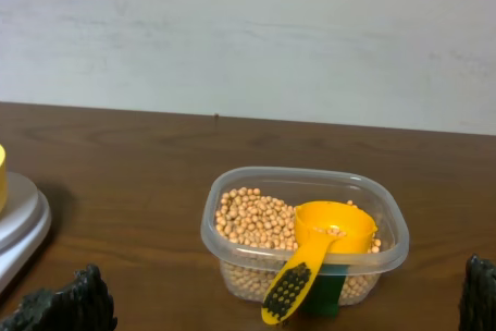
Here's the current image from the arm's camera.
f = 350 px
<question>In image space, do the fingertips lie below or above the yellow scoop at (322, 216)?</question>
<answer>below</answer>
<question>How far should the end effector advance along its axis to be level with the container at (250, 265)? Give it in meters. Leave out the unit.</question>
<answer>0.119</answer>
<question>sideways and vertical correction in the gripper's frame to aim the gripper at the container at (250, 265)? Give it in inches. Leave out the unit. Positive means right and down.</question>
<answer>[-0.7, 3.2]</answer>
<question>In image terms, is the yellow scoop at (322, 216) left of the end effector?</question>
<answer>no</answer>
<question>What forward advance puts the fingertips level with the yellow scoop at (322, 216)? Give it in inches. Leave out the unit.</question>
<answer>7.8</answer>
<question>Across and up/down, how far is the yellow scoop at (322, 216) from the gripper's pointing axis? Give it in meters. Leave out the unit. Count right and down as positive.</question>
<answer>[0.038, 0.091]</answer>
